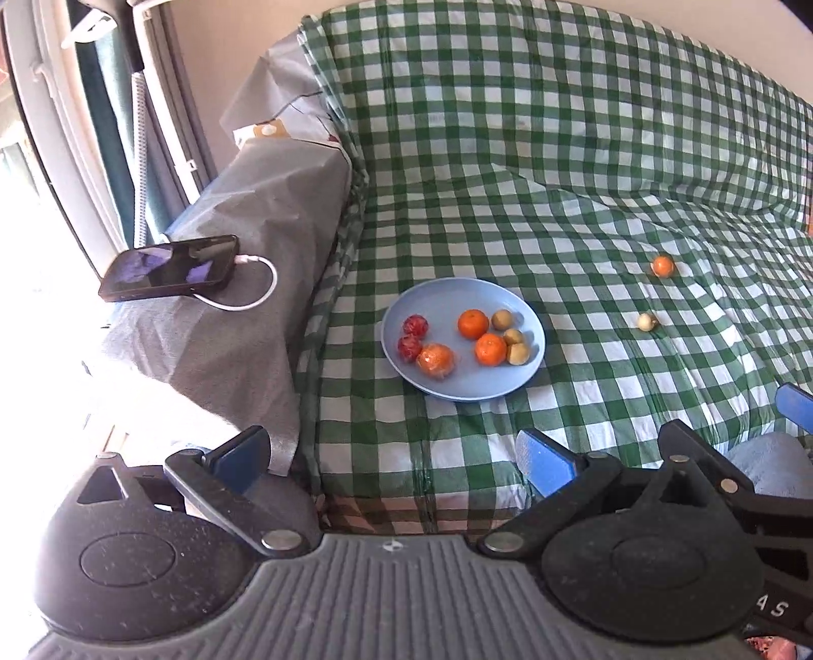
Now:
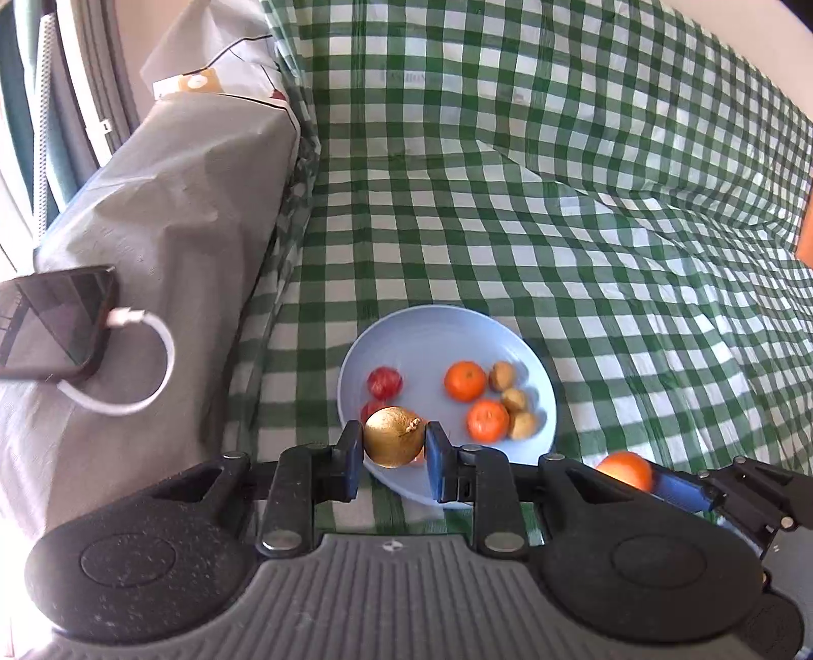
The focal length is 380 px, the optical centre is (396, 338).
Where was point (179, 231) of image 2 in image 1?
[274, 223]
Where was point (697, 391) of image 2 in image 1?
[687, 341]
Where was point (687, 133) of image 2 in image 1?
[674, 132]
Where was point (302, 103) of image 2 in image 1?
[351, 144]
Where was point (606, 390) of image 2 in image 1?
[596, 336]
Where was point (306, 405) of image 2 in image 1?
[359, 345]
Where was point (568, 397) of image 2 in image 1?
[560, 339]
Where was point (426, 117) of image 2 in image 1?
[449, 149]
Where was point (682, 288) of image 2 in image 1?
[676, 264]
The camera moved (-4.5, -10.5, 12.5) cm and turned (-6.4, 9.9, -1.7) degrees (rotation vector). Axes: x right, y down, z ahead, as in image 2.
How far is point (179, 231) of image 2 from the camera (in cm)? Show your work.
Same point in image 1: (274, 223)
Lens distortion: too large to triangulate
Estimated depth: about 24.2 cm
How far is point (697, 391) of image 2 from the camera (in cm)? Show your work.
Same point in image 1: (687, 341)
Lens distortion: too large to triangulate
Estimated depth: about 36.9 cm
